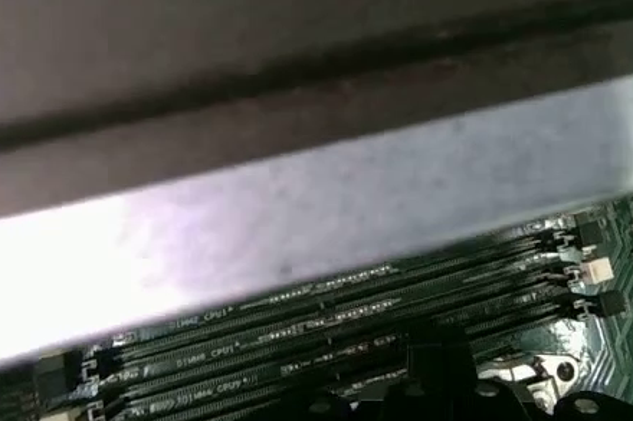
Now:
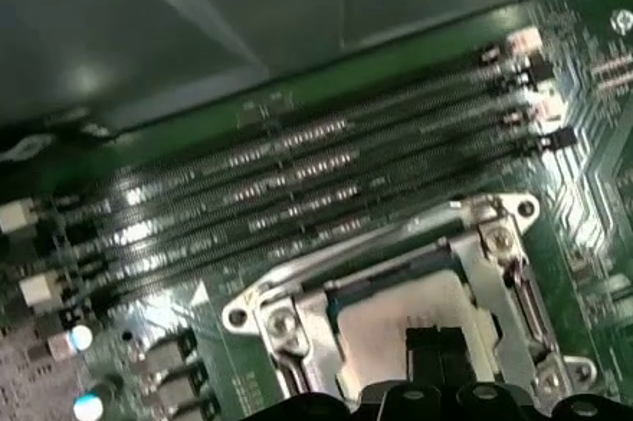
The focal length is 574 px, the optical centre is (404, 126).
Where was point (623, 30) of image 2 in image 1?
out of view
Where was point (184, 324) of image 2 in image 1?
out of view
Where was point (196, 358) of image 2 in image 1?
out of view
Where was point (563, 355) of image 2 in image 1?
out of view
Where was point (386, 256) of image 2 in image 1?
hidden
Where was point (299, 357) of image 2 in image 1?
out of view
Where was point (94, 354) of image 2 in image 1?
out of view
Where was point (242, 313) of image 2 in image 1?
out of view
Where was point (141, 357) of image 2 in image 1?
out of view
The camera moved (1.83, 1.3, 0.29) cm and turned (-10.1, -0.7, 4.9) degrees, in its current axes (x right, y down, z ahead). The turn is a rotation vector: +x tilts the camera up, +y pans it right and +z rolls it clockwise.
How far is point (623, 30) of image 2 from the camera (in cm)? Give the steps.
In image 1: out of view, so can't triangulate
Depth by eye ≈ 18.7 cm
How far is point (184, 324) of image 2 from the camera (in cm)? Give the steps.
In image 1: out of view, so can't triangulate
Depth by eye ≈ 16.8 cm
